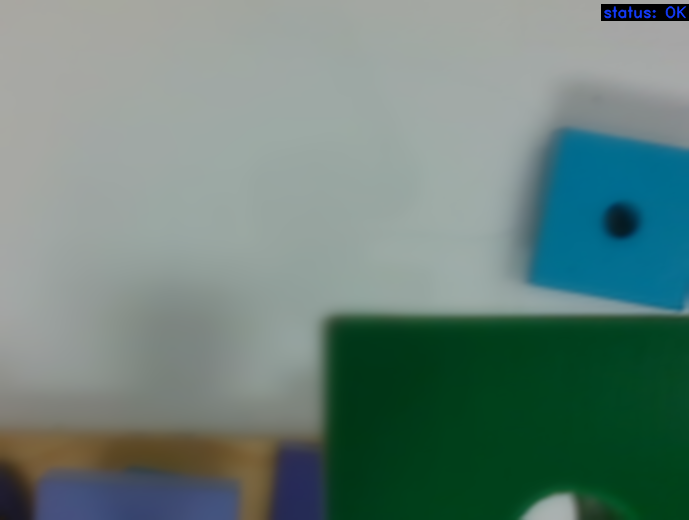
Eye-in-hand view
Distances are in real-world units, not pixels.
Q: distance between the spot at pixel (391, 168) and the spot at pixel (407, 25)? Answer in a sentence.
From the spot at pixel (391, 168) to the spot at pixel (407, 25) it is 2.6 in.
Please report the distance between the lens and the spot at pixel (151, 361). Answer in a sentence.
The camera sees the spot at pixel (151, 361) at a depth of 18.6 in.
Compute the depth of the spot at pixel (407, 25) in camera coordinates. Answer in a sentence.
In camera coordinates, the spot at pixel (407, 25) has a depth of 18.7 in.
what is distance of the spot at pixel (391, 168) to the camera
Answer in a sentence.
The distance between the lens and the spot at pixel (391, 168) is 18.8 in.
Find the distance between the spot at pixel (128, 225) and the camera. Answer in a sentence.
The distance between the lens and the spot at pixel (128, 225) is 18.5 in.
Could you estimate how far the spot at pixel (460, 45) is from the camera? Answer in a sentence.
In this image, the depth of the spot at pixel (460, 45) is roughly 18.8 in.
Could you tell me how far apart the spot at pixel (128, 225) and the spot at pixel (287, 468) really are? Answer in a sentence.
From the spot at pixel (128, 225) to the spot at pixel (287, 468) it is 5.3 in.
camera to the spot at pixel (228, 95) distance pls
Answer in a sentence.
The spot at pixel (228, 95) appears at a camera distance of 18.6 in.
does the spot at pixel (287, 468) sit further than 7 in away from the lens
yes
